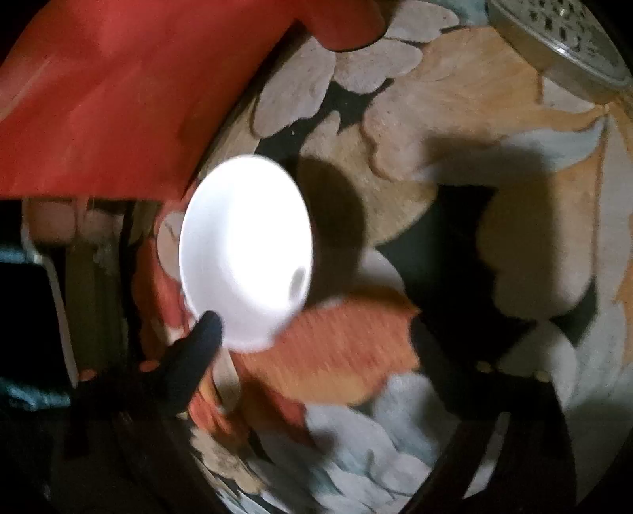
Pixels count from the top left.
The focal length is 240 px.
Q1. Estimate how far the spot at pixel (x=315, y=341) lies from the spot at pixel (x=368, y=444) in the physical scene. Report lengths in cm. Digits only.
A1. 8.9

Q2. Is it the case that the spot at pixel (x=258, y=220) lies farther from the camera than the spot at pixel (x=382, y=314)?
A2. yes

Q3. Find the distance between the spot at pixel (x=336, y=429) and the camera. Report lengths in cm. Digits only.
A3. 14.1

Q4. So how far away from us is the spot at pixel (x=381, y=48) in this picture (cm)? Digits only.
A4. 12.8

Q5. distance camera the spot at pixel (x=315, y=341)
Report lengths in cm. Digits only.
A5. 15.1

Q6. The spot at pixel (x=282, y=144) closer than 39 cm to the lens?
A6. yes

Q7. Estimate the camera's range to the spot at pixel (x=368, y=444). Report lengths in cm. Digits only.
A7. 12.9

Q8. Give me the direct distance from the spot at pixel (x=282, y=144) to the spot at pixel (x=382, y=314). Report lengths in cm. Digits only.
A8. 13.5

